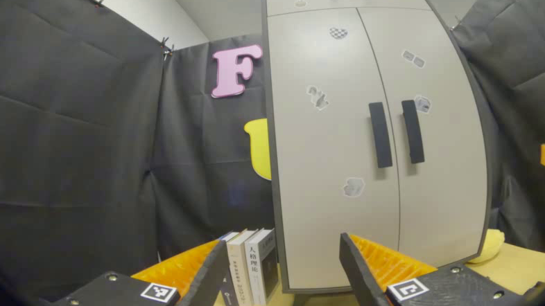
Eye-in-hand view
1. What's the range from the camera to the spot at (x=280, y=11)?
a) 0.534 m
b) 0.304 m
a
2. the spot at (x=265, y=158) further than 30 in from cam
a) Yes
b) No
a
